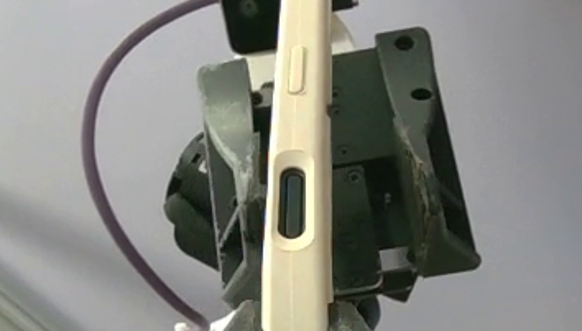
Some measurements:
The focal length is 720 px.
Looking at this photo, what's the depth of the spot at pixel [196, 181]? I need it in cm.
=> Approx. 37.0 cm.
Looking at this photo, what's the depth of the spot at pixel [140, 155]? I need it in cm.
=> Approx. 77.1 cm.
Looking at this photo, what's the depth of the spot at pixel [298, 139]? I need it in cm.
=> Approx. 15.3 cm.
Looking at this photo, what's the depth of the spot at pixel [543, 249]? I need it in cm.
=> Approx. 70.5 cm.
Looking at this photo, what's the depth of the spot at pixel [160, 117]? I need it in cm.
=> Approx. 76.0 cm.
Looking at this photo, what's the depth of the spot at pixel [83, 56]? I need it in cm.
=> Approx. 76.9 cm.
